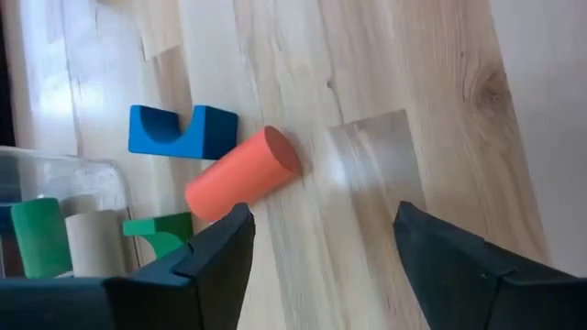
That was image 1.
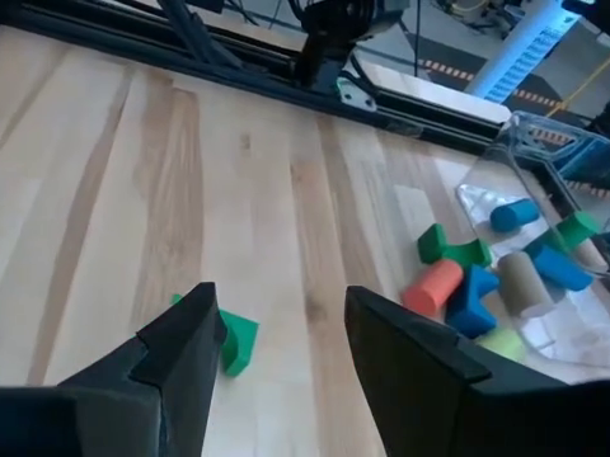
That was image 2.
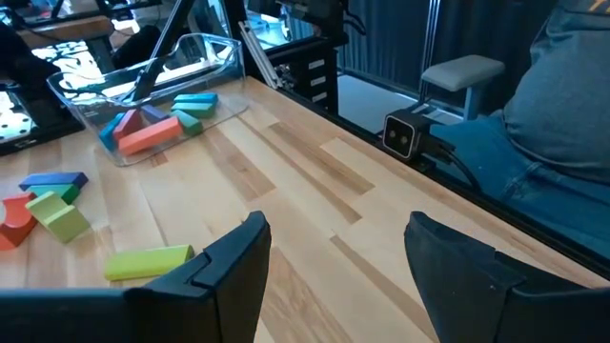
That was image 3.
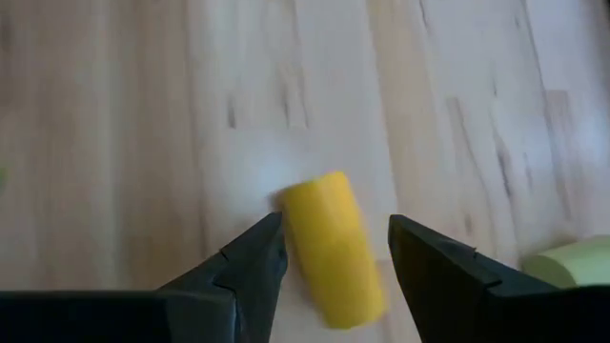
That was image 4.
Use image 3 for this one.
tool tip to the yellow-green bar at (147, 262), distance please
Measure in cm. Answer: 23.7
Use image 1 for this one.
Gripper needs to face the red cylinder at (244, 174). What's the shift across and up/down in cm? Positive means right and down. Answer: (-3.7, -0.1)
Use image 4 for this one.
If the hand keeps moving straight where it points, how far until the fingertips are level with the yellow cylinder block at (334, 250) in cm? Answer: 1.5
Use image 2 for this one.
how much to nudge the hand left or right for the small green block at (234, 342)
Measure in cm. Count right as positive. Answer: -1.9
